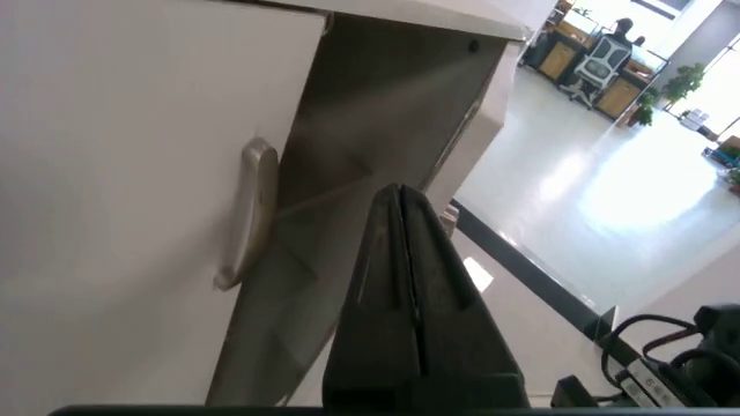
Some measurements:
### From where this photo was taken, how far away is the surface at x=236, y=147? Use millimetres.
152 mm

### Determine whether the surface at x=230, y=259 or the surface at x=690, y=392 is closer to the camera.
The surface at x=230, y=259

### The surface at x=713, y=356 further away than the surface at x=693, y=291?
No

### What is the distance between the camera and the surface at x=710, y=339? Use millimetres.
263 mm

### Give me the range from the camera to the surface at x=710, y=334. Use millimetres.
264 mm

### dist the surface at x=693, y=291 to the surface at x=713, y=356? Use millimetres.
1217 mm

